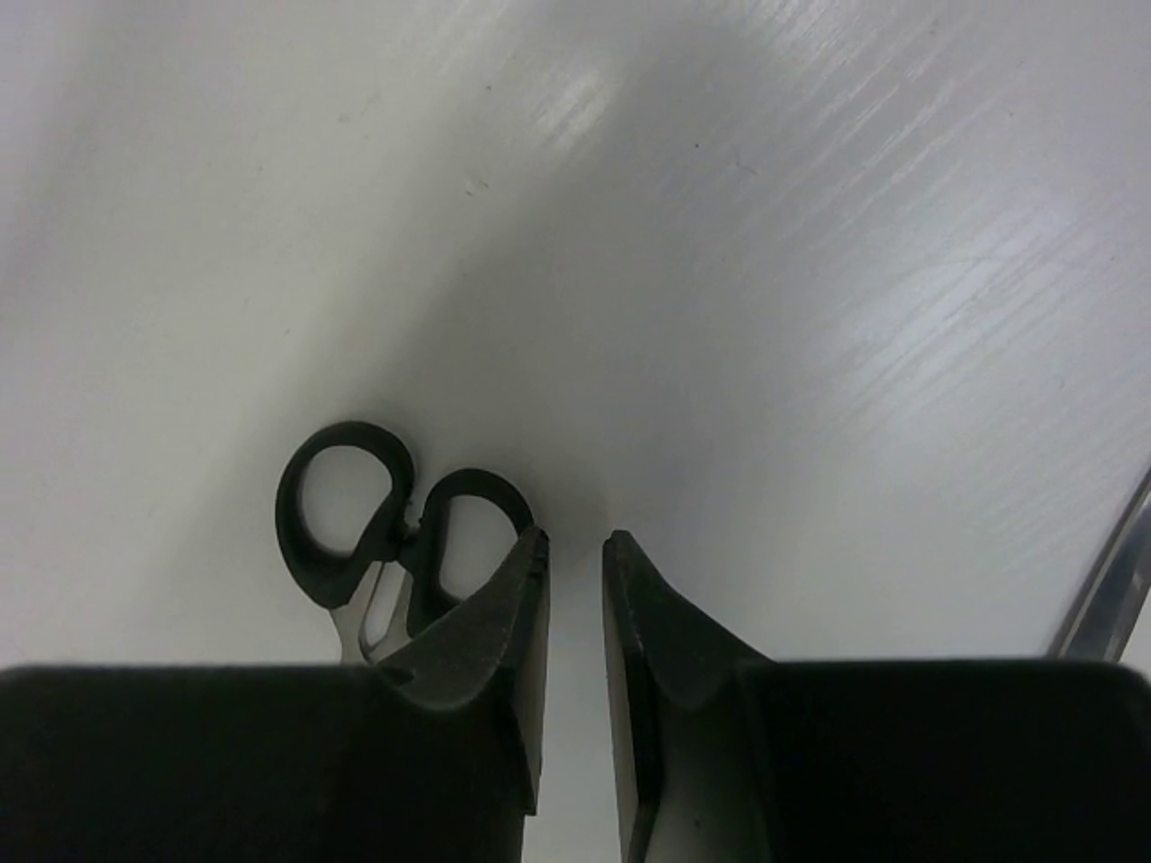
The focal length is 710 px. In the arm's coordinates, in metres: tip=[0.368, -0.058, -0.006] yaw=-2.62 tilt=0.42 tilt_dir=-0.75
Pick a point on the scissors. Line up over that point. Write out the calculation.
Scissors: at (333, 579)
Going straight down, the gripper lands at: (579, 528)
Error right in the image ≈ -0.058 m
Error up in the image ≈ -0.016 m
Image right, in the arm's axes = (cos(yaw), sin(yaw)) = (cos(-2.62), sin(-2.62)) = (-0.867, -0.498)
Image up, in the arm's axes = (-sin(yaw), cos(yaw)) = (0.498, -0.867)
Move = error right × image right + error up × image up = -0.058 × (-0.867, -0.498) + (-0.016) × (0.498, -0.867) = (0.042, 0.043) m
New position = tip + move = (0.368, -0.058) + (0.042, 0.043) = (0.410, -0.015) m
Distance to move = √(0.042² + 0.043²) = 0.060 m
Lined up before the move (within 0.02 m)? 0.060 ≥ 0.02, so no
